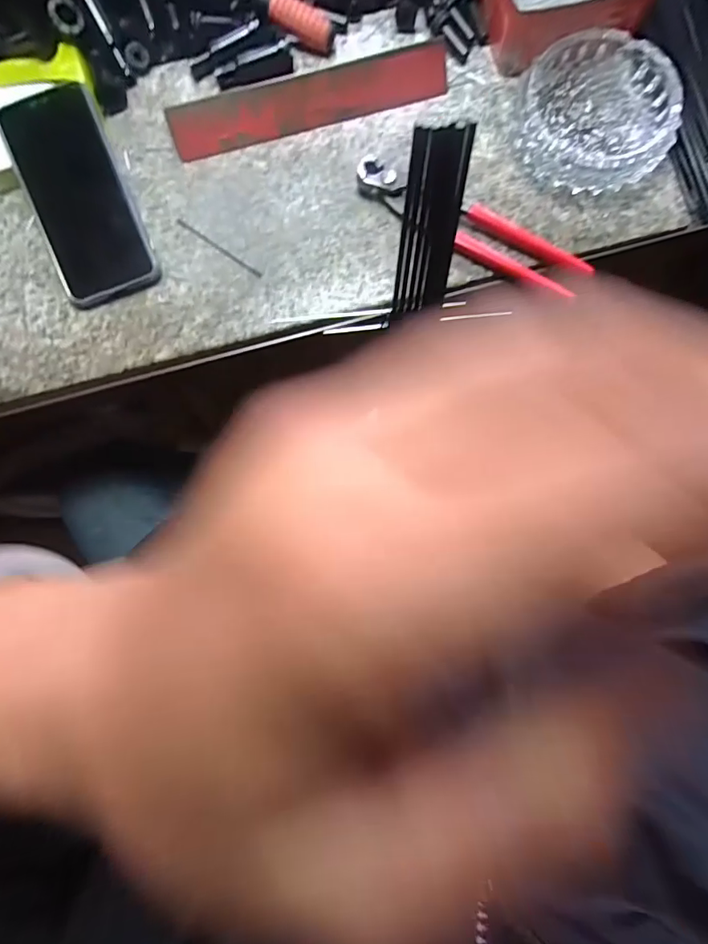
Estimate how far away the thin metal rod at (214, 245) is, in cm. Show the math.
Endpoints: (176, 221), (261, 277)
True size ≈ 8.3 cm
Size in the image = sqrt((261 - 176)^2 + (277 - 221)^2) = 102 px
Focal length ≈ 460 px
Distance = focal length * true size / size in the image = 460 * 8.3 / 102 = 37.4 cm
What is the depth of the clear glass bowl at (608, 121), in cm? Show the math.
Endpoints: (515, 109), (682, 109)
True size ≈ 13.2 cm
Size in the image = 682 - 515 = 167 px
Distance = focal length * true size / size in the image = 460 * 13.2 / 167 = 36.4 cm
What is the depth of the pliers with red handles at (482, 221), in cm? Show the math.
Endpoints: (366, 155), (588, 275)
True size ≈ 20.1 cm
Size in the image = sqrt((588 - 366)^2 + (275 - 155)^2) = 252 px
Distance = focal length * true size / size in the image = 460 * 20.1 / 252 = 36.7 cm
